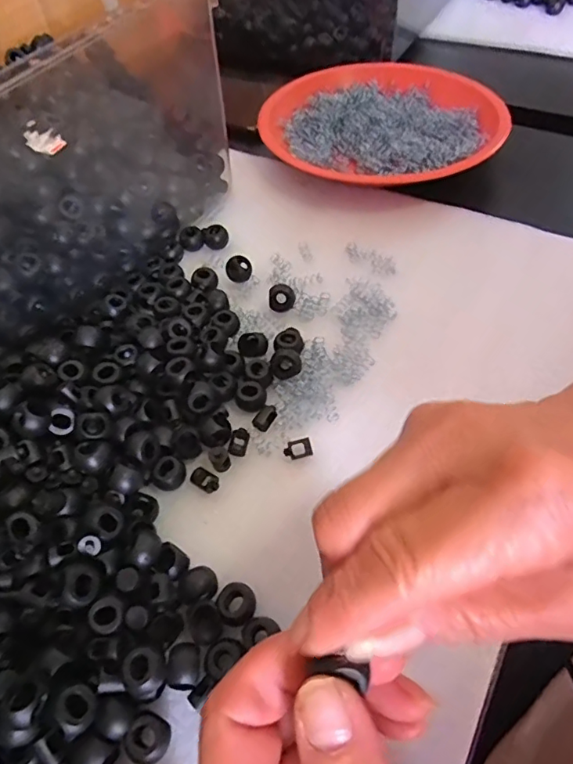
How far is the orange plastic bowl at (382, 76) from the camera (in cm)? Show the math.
Endpoints: (257, 124), (512, 124)
Real size ≈ 21.0 cm
Size in pixels = 512 − 257 = 255 px
Focal length ≈ 520 px
Depth = focal length × real size / size in pixels = 520 × 21.0 / 255 = 42.8 cm
